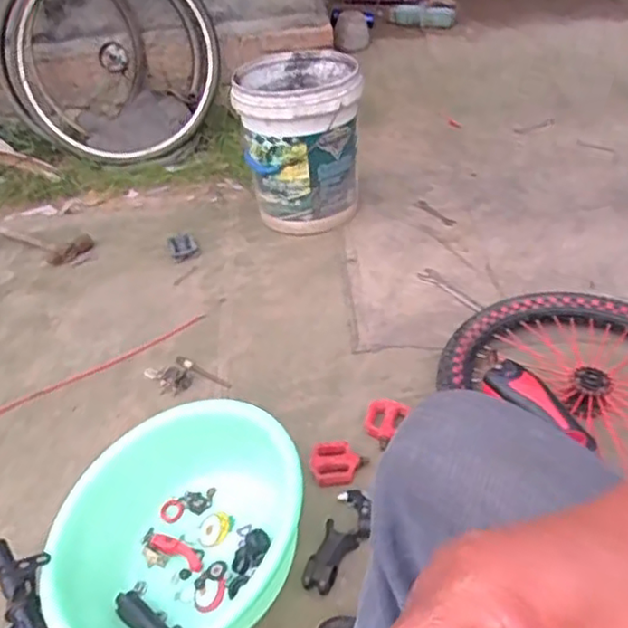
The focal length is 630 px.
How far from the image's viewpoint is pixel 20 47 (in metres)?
1.969

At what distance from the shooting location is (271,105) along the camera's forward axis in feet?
4.628

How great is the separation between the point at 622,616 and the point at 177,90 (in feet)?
7.092

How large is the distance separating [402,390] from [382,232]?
1.889 ft

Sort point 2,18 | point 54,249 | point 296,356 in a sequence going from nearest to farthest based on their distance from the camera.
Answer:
point 296,356 < point 54,249 < point 2,18

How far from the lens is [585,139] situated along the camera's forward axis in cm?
184.3

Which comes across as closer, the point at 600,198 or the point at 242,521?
the point at 242,521

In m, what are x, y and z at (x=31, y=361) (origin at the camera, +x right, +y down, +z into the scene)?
(-0.551, 0.093, 1.234)

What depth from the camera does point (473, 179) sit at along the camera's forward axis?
179.3 cm

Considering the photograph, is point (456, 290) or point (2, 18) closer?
point (456, 290)

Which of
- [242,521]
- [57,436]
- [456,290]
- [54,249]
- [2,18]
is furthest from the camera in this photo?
[2,18]

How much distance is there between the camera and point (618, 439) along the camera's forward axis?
101.7 cm

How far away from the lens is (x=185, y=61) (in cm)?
206.1

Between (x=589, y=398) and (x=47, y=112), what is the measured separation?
1830mm

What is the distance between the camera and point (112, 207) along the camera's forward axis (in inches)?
70.94

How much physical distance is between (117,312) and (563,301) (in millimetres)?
924

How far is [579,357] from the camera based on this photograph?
1.175m

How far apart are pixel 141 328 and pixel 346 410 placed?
1.787 feet

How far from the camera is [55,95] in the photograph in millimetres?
2100

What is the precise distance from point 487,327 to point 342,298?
32.8cm

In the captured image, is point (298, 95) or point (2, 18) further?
point (2, 18)

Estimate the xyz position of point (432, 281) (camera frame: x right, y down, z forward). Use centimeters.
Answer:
(26.6, -7.2, 141.6)

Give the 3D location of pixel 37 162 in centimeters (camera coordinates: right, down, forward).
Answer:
(-80.2, -44.0, 183.5)
